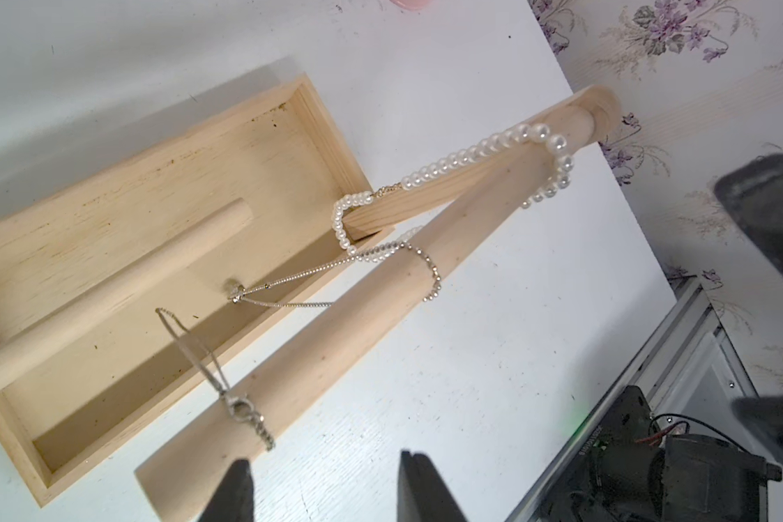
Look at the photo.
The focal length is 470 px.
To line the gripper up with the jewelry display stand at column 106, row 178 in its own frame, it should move 0.155 m left and 0.037 m down.
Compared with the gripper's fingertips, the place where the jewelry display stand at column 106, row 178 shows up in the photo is higher.
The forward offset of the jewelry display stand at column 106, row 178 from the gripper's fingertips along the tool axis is 0.234 m.
